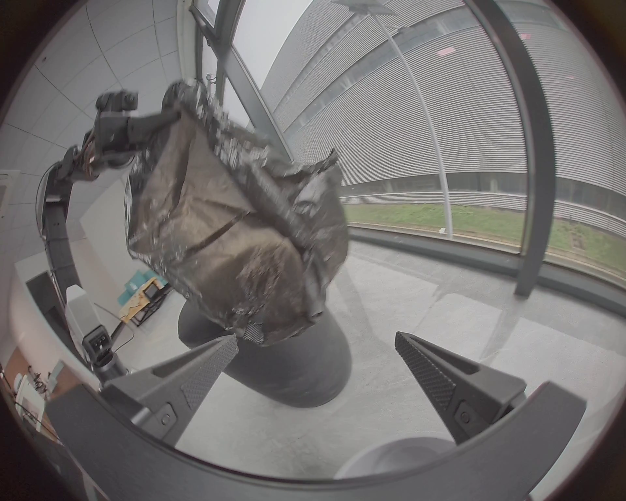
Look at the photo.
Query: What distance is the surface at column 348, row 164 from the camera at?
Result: The surface at column 348, row 164 sits about 89.4cm away.
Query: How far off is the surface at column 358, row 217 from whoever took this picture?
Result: It's 114.5cm away.
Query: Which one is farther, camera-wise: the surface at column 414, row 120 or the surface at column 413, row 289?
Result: Looks like the surface at column 413, row 289.
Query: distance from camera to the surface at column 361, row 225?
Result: The camera is 118.2cm from the surface at column 361, row 225.
